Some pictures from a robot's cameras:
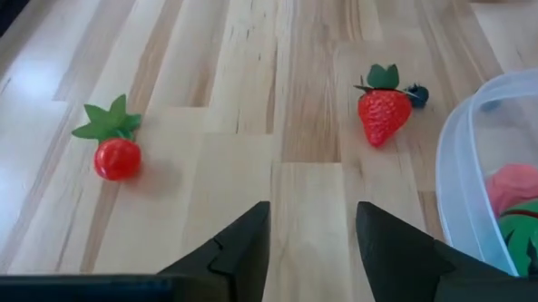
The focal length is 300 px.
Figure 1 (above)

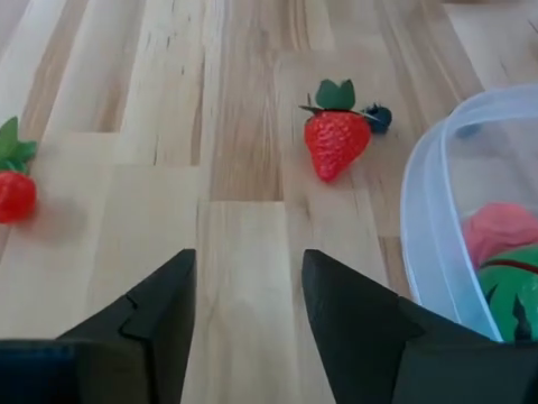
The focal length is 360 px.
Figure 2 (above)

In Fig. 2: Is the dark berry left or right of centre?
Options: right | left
right

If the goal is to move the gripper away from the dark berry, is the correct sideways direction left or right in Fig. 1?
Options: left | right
left

